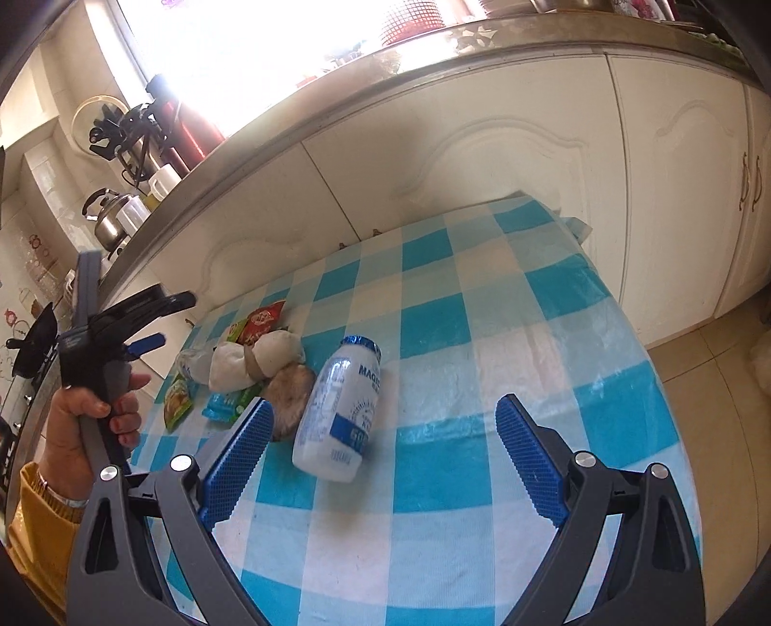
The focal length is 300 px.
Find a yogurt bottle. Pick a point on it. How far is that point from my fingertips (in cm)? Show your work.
Where the fingertips would meet: pixel (389, 401), depth ≈ 12.9 cm
Yogurt bottle: pixel (333, 433), depth ≈ 15.1 cm
Ahead = object depth - fingertip depth = 15.1 - 12.9 = 2.2 cm
Right of the fingertips ≈ -3.0 cm
Down from the fingertips ≈ 2.5 cm
Total distance = √(ahead² + right² + down²) = √(2.2² + (-3.0)² + 2.5²) = 4.5 cm
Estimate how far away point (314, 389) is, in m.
0.18
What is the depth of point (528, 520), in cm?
10.8
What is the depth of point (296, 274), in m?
0.41
